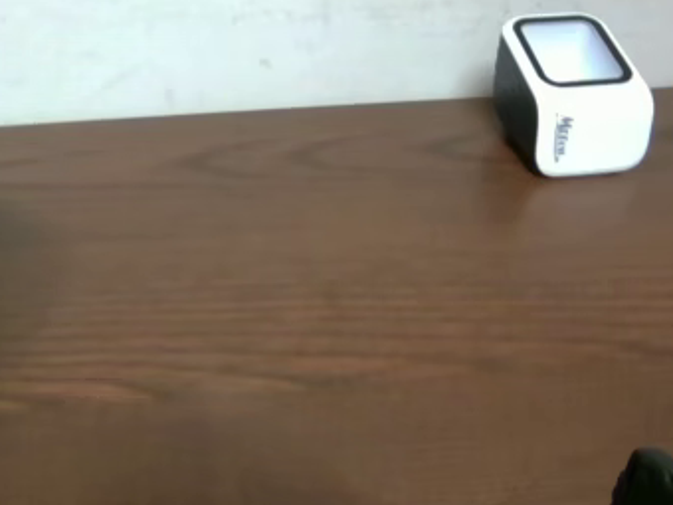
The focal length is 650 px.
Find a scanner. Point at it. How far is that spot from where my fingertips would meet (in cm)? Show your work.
Where the fingertips would meet: at (289, 484), depth ≈ 9.5 cm
Scanner: at (573, 94), depth ≈ 45.0 cm
Ahead = object depth - fingertip depth = 45.0 - 9.5 = 35.5 cm
Right of the fingertips ≈ 19.6 cm
Down from the fingertips ≈ -14.9 cm
Straight-line distance = √(ahead² + right² + down²) = √(35.5² + 19.6² + (-14.9)²) = 43.2 cm
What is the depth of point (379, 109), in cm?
59.0
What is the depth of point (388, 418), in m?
0.300
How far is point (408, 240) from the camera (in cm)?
41.8
